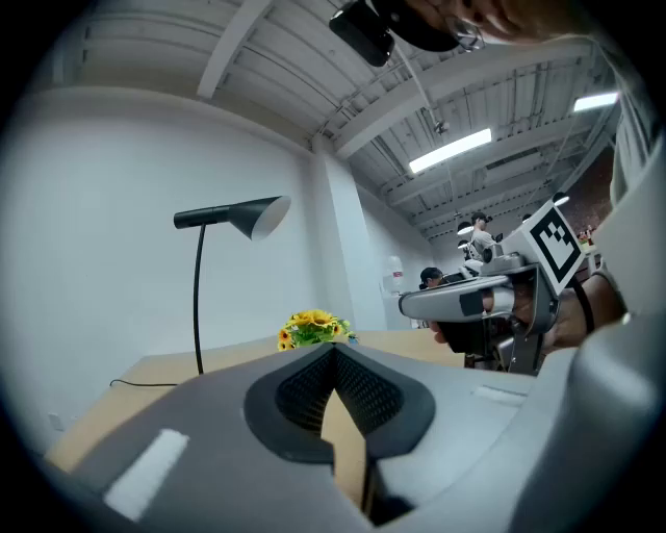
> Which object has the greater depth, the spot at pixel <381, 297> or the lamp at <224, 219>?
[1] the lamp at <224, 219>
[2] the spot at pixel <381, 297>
2
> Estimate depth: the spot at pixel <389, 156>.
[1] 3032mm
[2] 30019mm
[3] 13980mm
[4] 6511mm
1
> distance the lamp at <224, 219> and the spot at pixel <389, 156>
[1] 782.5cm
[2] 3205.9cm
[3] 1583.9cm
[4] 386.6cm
4
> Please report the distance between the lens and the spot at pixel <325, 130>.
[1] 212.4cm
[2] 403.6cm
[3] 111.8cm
1
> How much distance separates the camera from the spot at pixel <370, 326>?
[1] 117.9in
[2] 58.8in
2
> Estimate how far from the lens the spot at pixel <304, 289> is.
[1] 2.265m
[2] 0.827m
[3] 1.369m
3
